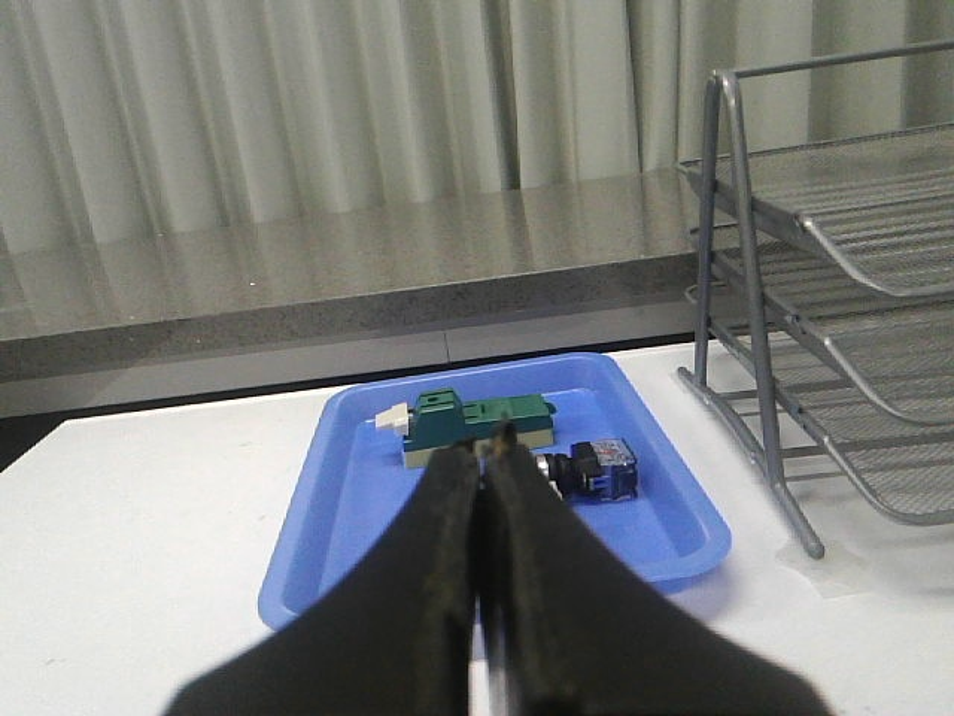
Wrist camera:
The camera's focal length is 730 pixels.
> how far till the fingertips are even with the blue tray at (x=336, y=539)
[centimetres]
about 31.2 centimetres
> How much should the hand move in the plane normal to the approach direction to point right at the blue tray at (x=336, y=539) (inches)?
3.5 inches to the left and 9.1 inches down
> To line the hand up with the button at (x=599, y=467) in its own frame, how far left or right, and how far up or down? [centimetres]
8.5 centimetres to the right and 18.3 centimetres down
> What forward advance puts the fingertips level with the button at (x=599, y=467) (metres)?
about 0.321 metres
